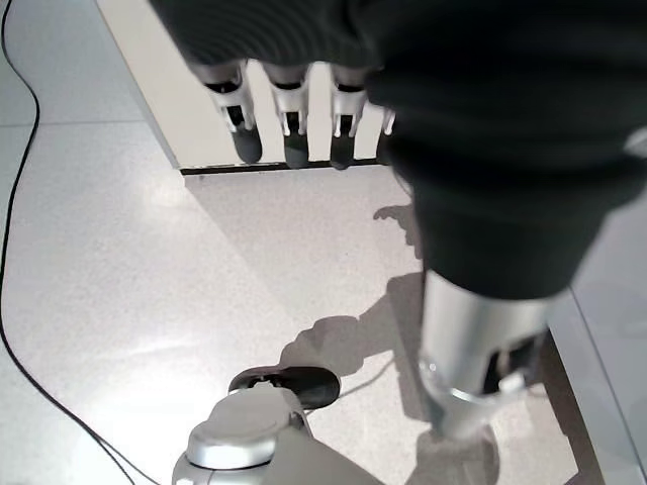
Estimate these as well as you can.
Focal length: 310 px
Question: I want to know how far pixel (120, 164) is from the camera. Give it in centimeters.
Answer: 67.2

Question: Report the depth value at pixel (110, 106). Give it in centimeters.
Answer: 71.7

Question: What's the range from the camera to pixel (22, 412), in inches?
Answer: 20.2

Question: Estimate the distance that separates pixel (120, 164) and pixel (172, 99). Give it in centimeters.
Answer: 25.1

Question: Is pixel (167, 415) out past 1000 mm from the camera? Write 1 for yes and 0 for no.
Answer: 0

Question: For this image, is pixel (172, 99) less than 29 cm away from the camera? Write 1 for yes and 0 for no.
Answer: 0

